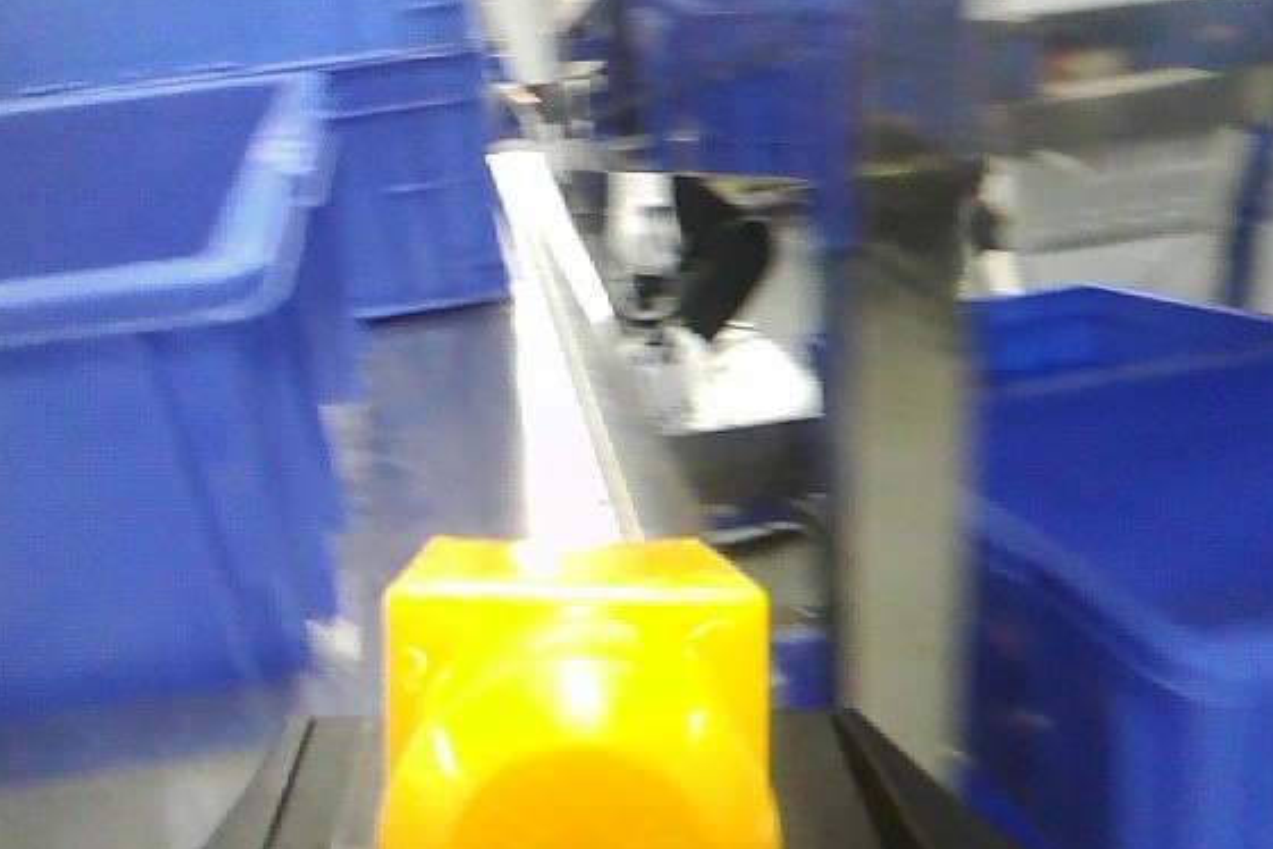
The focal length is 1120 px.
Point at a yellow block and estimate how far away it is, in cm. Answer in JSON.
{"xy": [577, 784], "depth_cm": 7.8}
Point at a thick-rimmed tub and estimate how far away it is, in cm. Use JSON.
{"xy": [76, 398], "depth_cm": 37.0}
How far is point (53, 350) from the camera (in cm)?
36.2
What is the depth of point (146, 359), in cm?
36.6
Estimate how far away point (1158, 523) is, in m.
0.807
